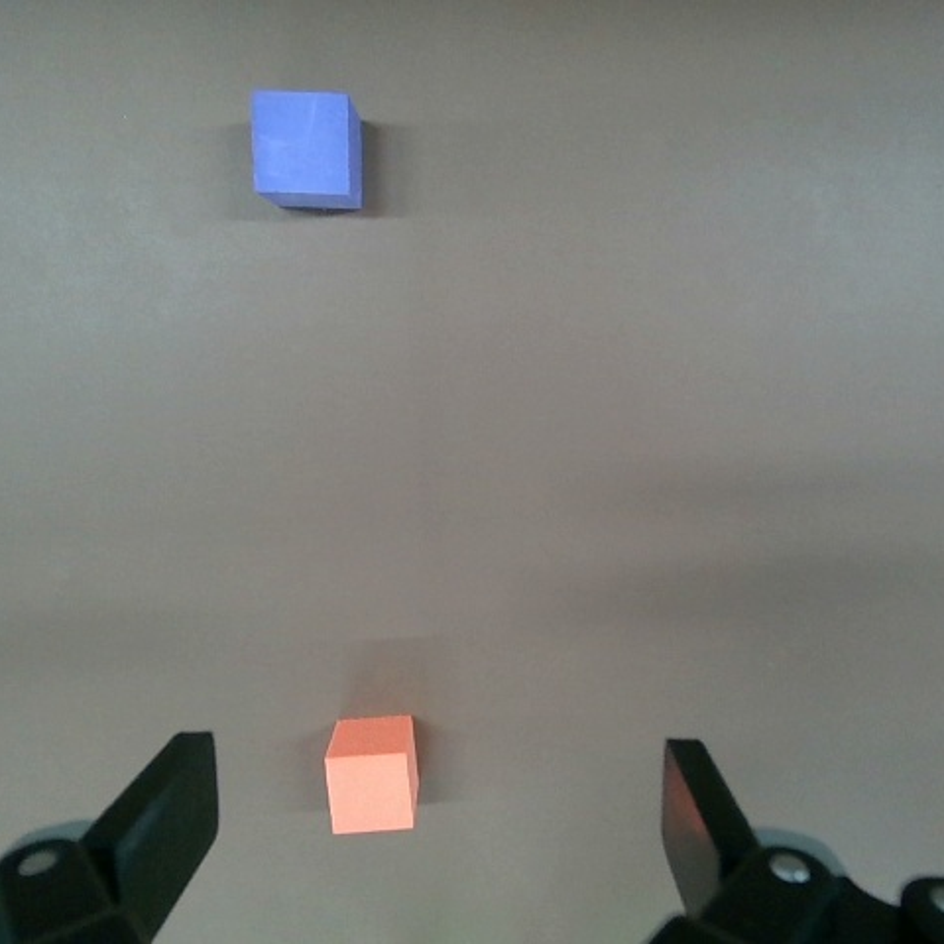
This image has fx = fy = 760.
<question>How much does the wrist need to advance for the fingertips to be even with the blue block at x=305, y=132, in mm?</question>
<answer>336 millimetres</answer>
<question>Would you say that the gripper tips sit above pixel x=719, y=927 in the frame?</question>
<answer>yes</answer>
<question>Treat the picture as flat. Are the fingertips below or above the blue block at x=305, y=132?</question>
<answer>below</answer>
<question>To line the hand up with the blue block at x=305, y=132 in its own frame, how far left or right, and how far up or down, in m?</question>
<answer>0.104 metres to the left and 0.235 metres up</answer>
